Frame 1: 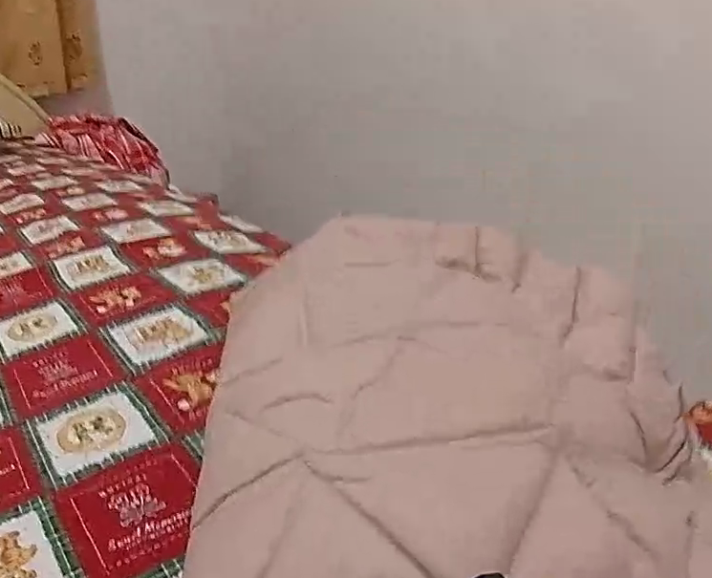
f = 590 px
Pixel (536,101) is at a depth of 121.5cm.
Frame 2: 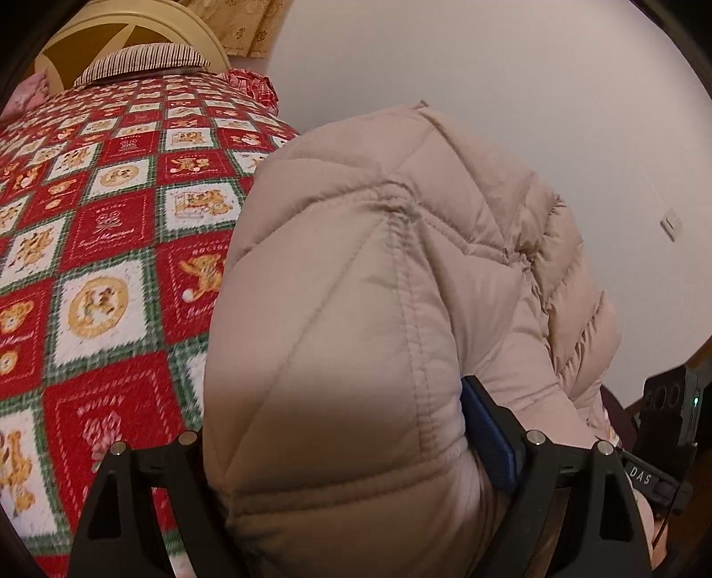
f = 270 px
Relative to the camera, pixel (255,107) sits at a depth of 55.9cm.
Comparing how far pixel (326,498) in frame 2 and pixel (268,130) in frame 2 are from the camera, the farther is pixel (268,130) in frame 2.
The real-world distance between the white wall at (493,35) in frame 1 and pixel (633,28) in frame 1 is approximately 33.8cm.
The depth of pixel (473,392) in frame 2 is 8.7cm.
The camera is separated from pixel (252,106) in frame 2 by 56.2cm.
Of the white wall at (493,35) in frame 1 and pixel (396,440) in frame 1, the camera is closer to pixel (396,440) in frame 1.
